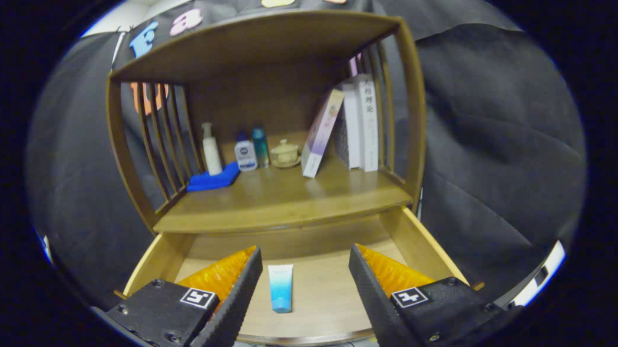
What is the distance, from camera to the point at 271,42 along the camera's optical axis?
314 mm

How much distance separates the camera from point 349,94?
0.420 meters

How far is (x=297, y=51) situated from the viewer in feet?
1.316

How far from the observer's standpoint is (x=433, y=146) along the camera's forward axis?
0.794 metres

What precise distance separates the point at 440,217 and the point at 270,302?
925 mm

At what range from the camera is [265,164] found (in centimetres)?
60.8

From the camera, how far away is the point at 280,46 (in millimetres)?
349

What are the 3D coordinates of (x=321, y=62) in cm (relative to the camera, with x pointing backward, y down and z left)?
(-52.3, -42.1, -4.1)

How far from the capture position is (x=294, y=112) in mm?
579

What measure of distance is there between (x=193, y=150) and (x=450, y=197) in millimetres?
1112

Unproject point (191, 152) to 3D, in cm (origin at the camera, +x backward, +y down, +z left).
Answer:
(-53.7, -8.0, 38.9)

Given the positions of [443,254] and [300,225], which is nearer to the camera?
[443,254]

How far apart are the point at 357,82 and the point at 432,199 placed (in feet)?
2.667

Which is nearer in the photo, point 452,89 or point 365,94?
point 365,94

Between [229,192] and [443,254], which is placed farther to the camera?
[229,192]

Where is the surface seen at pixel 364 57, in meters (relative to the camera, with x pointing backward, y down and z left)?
(-0.381, -0.342, -0.143)

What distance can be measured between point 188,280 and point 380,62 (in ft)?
1.580

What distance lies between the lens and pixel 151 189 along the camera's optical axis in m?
0.857

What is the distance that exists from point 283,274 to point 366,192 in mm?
250

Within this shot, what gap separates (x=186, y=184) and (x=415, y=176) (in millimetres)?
569

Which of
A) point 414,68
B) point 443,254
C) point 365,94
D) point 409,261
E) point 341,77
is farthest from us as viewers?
point 341,77

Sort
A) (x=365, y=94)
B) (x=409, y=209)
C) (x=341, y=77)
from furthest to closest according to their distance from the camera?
(x=341, y=77), (x=365, y=94), (x=409, y=209)

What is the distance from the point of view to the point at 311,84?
0.551 metres
